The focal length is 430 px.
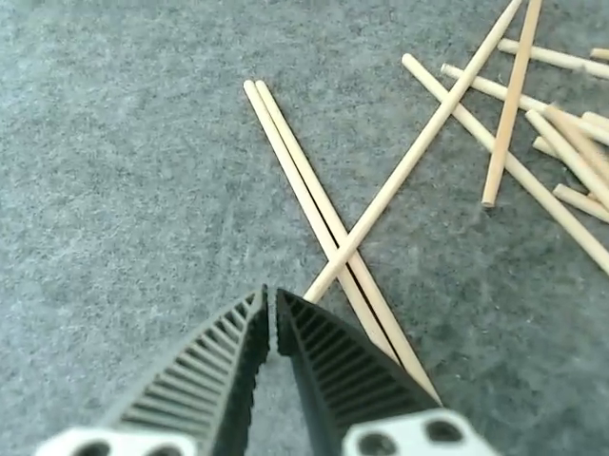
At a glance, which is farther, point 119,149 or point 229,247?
point 119,149

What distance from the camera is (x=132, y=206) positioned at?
7.77 inches

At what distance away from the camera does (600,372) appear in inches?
6.08

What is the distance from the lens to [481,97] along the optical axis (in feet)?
0.66

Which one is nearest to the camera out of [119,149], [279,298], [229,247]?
[279,298]

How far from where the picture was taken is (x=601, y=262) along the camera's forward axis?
6.51 inches

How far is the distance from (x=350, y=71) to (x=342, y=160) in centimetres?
5.0

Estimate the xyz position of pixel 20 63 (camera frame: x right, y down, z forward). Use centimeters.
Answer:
(-15.6, -9.2, 23.7)

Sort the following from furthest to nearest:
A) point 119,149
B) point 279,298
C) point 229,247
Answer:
point 119,149 > point 229,247 > point 279,298

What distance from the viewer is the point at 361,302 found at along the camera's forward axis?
0.17 meters

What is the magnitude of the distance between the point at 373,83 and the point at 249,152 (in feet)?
0.23

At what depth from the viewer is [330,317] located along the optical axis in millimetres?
117

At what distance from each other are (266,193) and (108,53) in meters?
0.12

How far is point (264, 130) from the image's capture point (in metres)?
0.20

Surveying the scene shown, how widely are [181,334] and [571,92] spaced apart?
20.3 cm

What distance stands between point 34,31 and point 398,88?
20.9cm

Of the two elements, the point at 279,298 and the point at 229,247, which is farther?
the point at 229,247

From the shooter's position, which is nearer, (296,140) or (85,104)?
(296,140)

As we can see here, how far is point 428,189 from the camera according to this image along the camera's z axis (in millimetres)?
187

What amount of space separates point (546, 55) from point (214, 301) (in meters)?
0.19

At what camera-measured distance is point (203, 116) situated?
211 mm

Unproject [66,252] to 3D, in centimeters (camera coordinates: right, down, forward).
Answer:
(-10.6, 1.0, 19.3)

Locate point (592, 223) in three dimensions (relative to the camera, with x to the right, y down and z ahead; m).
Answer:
(0.117, -0.002, 0.175)
